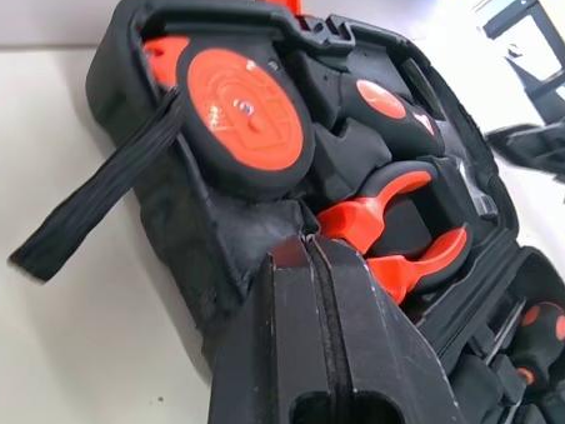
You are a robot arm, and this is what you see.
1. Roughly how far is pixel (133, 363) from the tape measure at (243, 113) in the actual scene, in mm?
79 mm
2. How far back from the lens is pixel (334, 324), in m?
0.067 m
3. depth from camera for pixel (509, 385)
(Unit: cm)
20.4 cm
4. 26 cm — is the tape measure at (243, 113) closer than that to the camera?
yes
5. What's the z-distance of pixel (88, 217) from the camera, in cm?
9.6 cm
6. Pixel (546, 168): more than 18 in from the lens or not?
no
